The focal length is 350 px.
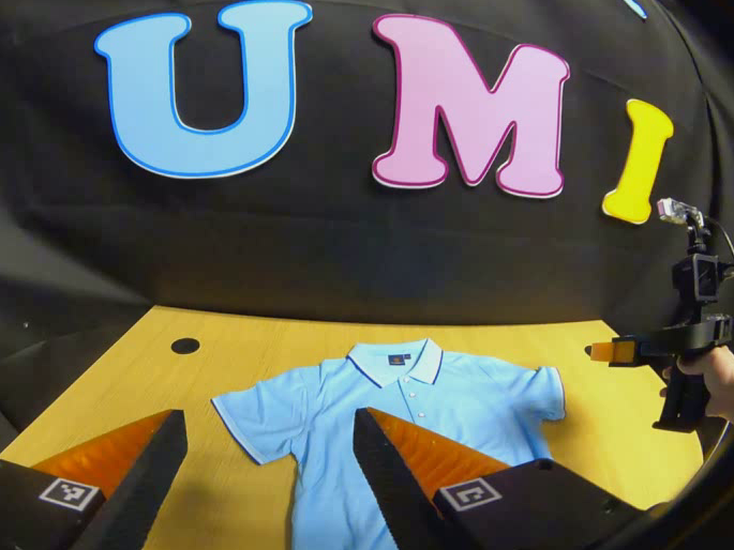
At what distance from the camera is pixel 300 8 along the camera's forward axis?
1.125 feet

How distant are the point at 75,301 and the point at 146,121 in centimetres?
44.8

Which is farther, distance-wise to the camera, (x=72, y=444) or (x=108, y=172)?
(x=108, y=172)

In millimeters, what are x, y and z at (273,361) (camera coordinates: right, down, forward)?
(-150, 165, 548)

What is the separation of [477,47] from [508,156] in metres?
0.200

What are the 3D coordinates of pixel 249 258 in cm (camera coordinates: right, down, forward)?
(-19.7, -3.1, 56.0)

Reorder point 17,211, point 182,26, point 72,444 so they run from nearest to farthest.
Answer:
point 72,444
point 182,26
point 17,211

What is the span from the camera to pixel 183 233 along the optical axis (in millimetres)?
513

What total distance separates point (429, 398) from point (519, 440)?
16.4 cm

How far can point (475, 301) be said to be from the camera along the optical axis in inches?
25.92

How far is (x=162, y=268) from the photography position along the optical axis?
1.834ft

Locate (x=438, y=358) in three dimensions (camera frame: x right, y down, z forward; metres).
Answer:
(0.133, 0.166, 0.592)

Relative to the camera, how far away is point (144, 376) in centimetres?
44.7

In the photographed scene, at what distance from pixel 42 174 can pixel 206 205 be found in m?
0.342

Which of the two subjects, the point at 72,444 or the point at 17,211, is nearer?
the point at 72,444

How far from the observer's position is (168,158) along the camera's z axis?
422 mm

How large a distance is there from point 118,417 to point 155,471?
1.283 ft

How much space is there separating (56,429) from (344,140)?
2.045 feet

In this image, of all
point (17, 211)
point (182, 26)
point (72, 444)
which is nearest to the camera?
point (72, 444)

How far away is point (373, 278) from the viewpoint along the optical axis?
60.7cm

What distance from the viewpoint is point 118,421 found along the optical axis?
13.45 inches

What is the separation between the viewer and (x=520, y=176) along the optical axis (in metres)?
0.506
